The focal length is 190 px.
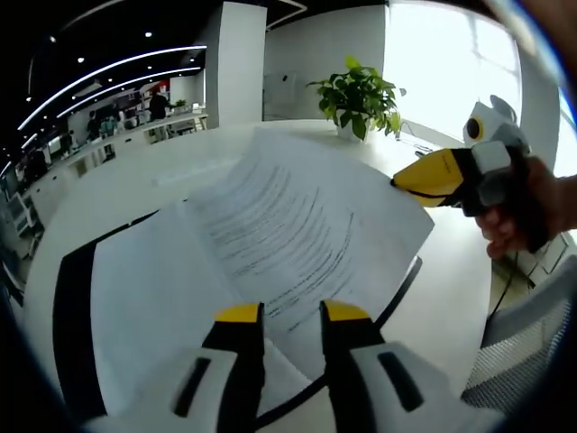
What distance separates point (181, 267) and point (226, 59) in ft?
9.432

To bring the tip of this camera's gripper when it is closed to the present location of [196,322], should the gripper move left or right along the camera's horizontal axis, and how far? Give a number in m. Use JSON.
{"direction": "left", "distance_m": 0.083}

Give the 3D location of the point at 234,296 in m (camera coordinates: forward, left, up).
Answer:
(0.152, 0.049, -0.070)

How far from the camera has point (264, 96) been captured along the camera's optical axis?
3.151 meters

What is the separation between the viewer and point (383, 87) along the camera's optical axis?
1.807 ft

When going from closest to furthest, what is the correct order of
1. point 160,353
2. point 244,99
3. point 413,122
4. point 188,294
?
point 160,353
point 188,294
point 413,122
point 244,99

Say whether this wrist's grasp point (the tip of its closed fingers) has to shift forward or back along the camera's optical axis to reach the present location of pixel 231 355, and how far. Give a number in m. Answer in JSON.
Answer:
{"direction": "back", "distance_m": 0.060}

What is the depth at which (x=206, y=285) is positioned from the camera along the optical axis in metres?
0.158

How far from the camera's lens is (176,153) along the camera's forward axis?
1.728 ft

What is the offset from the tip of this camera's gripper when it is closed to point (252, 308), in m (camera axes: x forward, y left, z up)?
(-0.019, 0.025, 0.007)

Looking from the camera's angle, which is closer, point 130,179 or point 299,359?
point 299,359

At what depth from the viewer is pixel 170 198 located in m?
0.299

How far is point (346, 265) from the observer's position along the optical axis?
0.577 feet

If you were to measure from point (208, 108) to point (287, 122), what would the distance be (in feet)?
7.054

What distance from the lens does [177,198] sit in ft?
0.979

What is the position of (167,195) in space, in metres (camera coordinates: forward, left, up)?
(0.307, 0.236, 0.041)

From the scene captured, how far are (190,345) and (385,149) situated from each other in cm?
84.3

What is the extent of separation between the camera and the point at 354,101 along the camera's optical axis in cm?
58.5

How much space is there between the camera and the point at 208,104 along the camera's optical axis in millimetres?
2363

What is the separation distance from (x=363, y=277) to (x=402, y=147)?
0.902 meters

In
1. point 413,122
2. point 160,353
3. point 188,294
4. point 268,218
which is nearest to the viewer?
point 160,353

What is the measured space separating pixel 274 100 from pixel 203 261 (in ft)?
11.734

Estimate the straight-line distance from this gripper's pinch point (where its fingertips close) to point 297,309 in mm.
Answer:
35

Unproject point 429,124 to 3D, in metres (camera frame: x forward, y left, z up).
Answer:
(1.532, -1.576, 1.040)

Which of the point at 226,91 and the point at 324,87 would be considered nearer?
the point at 324,87

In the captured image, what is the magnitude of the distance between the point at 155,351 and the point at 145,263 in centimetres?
10.9

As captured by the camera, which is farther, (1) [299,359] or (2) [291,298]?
(2) [291,298]
